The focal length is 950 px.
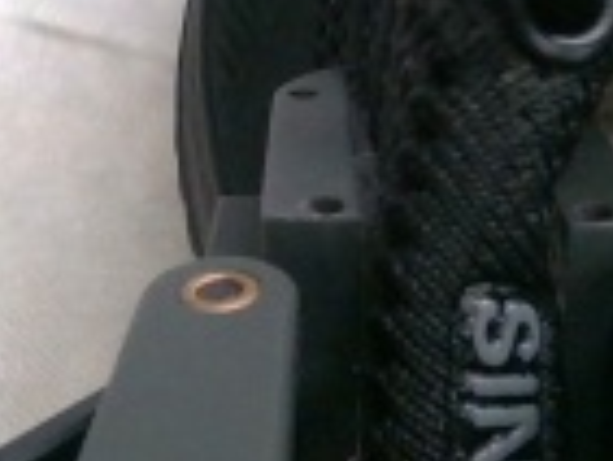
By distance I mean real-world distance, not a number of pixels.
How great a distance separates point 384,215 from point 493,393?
1.7 cm

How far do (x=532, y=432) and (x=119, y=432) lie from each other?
0.033 meters

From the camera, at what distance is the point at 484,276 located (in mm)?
78

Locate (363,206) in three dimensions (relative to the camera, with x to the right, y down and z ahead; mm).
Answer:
(5, -2, 84)

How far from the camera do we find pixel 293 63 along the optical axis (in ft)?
0.449

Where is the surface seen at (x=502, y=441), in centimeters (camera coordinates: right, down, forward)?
(1.6, 1.7, 7.6)

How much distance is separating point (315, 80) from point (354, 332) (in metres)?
0.037

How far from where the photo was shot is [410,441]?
7.7 centimetres

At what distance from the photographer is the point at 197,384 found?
65 millimetres

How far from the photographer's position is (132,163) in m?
0.399

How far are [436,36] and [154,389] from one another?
0.126 ft

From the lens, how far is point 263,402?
6.3 centimetres

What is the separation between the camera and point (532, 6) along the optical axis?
0.079 meters

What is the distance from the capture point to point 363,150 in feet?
0.303

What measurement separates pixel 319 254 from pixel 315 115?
0.074 feet

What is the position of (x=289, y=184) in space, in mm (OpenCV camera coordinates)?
(-1, -4, 87)

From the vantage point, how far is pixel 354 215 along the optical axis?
8.2cm
